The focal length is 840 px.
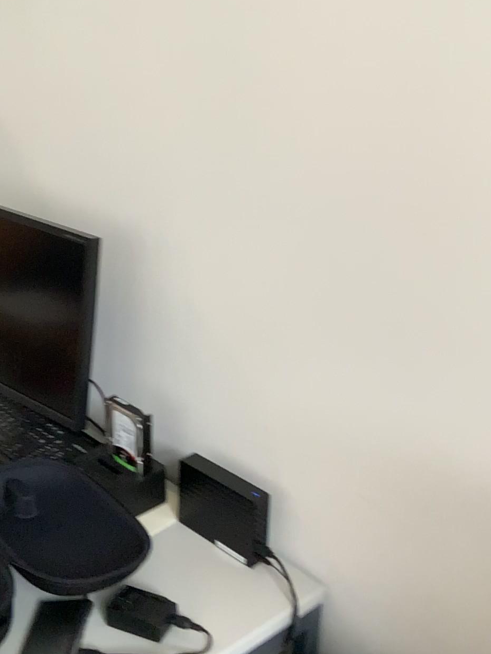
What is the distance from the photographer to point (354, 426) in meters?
1.22

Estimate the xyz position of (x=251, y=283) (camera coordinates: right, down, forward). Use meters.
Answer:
(0.01, -0.07, 1.32)

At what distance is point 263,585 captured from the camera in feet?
4.36

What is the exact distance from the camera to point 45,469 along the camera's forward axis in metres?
1.46

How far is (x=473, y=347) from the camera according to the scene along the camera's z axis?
1.04 metres

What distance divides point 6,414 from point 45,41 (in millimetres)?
743

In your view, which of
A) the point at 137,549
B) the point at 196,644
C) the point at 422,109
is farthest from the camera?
the point at 137,549

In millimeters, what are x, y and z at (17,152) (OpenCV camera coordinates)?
(-483, -369, 1756)

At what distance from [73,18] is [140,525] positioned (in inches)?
35.8

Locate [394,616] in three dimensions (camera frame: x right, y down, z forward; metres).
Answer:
(0.22, 0.42, 1.26)

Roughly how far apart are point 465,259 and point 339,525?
48 cm

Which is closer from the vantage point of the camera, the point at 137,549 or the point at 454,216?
the point at 454,216

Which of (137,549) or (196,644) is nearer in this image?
(196,644)

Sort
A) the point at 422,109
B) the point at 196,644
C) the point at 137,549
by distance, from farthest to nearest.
the point at 137,549
the point at 196,644
the point at 422,109

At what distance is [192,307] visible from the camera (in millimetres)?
1439

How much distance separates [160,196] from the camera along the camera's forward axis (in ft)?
4.70

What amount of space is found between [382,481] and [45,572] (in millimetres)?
521

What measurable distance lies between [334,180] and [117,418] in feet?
2.10

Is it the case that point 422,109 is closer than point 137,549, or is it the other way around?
point 422,109

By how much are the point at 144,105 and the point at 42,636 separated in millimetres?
841

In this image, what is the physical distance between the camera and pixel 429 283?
1068mm

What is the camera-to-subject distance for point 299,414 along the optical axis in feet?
4.27

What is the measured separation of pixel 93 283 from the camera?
1.63 m
